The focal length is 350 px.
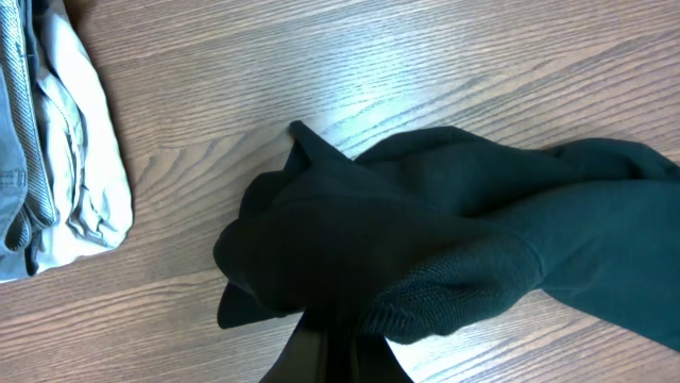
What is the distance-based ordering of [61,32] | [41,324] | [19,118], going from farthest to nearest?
[41,324] → [61,32] → [19,118]

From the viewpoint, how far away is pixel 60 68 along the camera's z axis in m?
0.281

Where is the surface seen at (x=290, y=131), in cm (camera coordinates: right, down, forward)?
(-5.0, -5.9, 33.7)

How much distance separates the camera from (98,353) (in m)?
0.353

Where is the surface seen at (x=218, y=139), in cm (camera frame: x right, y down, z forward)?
(-11.9, -5.1, 33.4)

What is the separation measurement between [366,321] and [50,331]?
16.51 inches

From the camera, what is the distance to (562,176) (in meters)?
0.335

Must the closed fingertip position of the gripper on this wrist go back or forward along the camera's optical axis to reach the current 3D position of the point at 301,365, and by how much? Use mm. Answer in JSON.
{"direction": "back", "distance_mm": 36}

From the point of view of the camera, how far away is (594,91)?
0.352 meters

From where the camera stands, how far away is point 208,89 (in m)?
0.327

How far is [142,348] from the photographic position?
35.5cm

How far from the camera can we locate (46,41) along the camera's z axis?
0.274 meters

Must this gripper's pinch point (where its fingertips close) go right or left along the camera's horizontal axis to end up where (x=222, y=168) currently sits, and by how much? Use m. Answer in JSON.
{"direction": "left", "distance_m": 0.115}

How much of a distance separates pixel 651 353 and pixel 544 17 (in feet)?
1.298

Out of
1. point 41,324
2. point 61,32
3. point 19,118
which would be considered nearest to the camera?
point 19,118

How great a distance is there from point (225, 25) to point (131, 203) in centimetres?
19.4

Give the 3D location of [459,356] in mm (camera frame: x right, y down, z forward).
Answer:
(131, 183, 381)

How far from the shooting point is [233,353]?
362 millimetres

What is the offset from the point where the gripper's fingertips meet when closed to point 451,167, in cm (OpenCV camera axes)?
(10.7, -5.7, 23.6)

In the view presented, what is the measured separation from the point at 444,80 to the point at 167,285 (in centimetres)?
34.6

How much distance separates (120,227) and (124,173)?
5.4 centimetres

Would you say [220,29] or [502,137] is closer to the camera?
[220,29]

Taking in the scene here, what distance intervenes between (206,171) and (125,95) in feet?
0.335

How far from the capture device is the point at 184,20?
12.53 inches

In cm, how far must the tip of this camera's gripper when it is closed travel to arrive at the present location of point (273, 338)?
30.2

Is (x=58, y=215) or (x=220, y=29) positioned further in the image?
(x=220, y=29)

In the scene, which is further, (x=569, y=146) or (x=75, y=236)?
(x=569, y=146)
